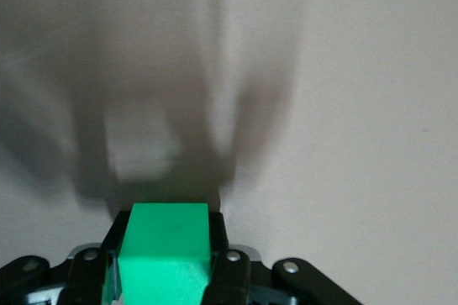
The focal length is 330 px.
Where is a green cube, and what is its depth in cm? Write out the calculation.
Pixel: (168, 232)
Edges: (119, 261), (210, 261)
Apparent span = 210 - 119 = 91 px
Real span ≈ 3.3 cm
Depth = focal length · real span / apparent span = 330 · 3.3 / 91 = 12.0 cm
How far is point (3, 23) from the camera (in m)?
0.120
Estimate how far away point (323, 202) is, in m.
0.159
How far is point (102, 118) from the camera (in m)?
0.136
